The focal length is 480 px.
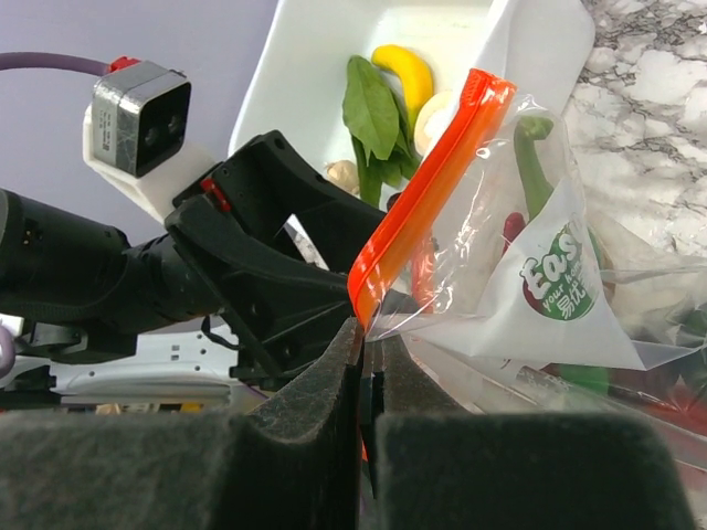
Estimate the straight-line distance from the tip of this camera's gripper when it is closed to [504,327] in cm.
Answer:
4.4

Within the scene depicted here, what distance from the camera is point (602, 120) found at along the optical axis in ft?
1.292

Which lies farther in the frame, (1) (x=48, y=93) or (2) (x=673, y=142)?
(1) (x=48, y=93)

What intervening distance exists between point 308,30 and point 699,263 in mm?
556

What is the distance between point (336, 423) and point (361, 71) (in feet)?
2.123

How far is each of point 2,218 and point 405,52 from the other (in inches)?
19.01

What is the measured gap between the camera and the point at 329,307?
0.763 ft

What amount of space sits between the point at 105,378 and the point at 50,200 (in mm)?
282

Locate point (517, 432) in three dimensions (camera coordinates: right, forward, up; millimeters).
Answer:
(11, 32, -12)

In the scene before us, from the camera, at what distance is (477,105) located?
146 millimetres

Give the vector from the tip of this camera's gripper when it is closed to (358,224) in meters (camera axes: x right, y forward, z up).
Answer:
(-0.002, 0.135, 0.043)

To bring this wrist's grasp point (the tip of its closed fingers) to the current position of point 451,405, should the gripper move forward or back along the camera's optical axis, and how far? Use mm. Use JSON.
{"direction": "back", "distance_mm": 68}

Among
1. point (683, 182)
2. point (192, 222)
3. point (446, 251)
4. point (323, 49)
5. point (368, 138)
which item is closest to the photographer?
point (446, 251)

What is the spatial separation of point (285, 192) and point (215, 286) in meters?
0.083

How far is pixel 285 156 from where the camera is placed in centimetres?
28.5

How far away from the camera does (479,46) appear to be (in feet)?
1.070

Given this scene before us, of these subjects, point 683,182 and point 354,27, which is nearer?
point 683,182

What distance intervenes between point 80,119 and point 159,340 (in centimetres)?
31.8

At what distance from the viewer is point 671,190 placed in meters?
0.340

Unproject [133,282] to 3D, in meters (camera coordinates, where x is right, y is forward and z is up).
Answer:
(-0.128, 0.289, -0.010)

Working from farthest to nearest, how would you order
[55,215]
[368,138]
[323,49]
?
[323,49] → [368,138] → [55,215]

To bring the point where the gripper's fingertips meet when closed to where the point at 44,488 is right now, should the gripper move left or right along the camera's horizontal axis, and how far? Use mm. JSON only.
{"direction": "left", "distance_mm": 25}

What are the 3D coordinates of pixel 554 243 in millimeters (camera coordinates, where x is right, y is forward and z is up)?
(69, 158, 7)

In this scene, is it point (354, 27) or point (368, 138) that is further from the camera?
point (354, 27)

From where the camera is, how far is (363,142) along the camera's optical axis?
53.6 cm

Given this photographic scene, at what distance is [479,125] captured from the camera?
0.145 metres

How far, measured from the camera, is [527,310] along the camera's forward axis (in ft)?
0.516
